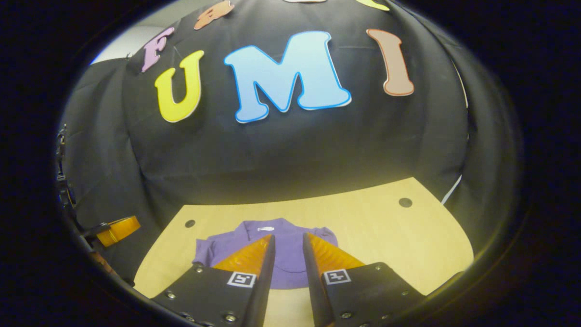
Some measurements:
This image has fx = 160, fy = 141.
### From the camera's point of view, is point (241, 185) more than 40 cm away? True or false?
true

### Which is nearer to us in this shot, point (168, 89) or point (360, 256)?
point (360, 256)

### In the actual world, the table @ (386, 233) is how far from point (241, 185) (cm)?
52 cm

### How far away does point (308, 124) sit from the point where this was shot (cm)?
48 cm

